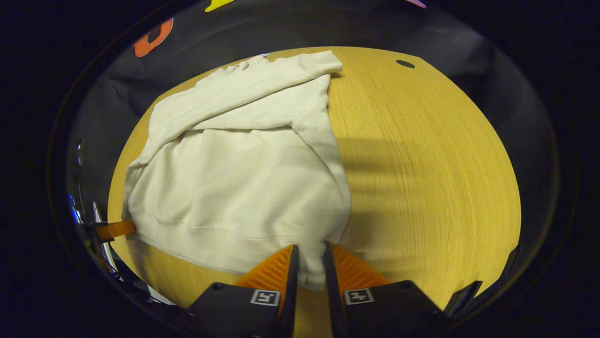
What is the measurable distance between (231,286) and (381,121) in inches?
9.72

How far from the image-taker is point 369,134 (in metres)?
0.185

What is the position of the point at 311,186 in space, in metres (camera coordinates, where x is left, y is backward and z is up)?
(-0.011, -0.155, -0.019)

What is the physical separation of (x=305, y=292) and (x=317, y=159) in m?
0.154

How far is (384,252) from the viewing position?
0.394 ft

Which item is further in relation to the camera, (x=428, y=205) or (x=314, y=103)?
(x=314, y=103)

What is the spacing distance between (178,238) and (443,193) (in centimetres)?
32.4

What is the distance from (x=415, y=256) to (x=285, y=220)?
0.461 feet

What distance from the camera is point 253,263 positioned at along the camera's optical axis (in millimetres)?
126

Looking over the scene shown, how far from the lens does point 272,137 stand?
192 mm

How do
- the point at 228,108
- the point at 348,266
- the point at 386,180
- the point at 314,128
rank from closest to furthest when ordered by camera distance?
the point at 348,266, the point at 386,180, the point at 314,128, the point at 228,108

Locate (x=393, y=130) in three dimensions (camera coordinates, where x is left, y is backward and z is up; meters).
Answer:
(-0.121, -0.185, 0.060)

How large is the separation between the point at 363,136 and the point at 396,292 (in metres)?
0.181

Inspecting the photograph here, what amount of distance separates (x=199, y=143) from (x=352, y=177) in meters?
0.207

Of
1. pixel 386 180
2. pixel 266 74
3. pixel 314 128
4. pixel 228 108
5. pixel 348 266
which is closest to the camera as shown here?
pixel 348 266

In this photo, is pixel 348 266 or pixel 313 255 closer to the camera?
pixel 348 266

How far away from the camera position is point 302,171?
16.2 cm

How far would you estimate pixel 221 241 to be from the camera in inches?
5.51

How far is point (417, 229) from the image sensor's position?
124mm

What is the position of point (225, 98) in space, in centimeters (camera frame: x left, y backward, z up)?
(12.6, -23.4, 13.6)

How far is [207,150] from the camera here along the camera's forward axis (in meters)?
0.186

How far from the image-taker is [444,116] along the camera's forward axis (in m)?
0.189

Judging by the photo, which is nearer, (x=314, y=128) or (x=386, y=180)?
(x=386, y=180)
